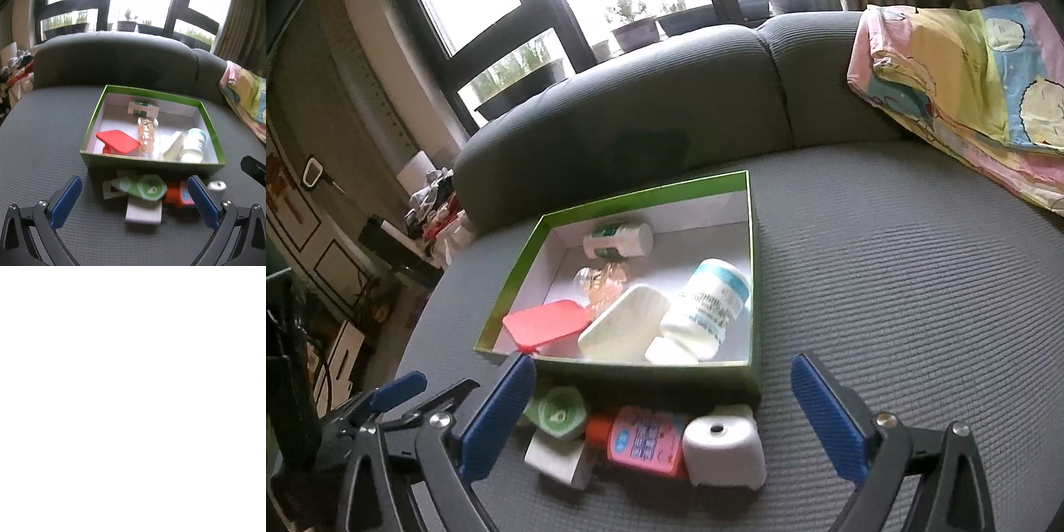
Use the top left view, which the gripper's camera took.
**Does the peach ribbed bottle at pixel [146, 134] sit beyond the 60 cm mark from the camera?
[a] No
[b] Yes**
[a]

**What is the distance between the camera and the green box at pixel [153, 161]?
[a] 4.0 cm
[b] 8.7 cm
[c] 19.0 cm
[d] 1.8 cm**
[c]

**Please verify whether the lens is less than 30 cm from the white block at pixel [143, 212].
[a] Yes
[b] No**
[a]

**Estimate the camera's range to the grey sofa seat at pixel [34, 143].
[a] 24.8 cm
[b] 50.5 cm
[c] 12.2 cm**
[a]

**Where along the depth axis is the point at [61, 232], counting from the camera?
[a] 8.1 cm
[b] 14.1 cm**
[b]

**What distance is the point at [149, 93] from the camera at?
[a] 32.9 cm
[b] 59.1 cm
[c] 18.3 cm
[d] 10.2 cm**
[a]

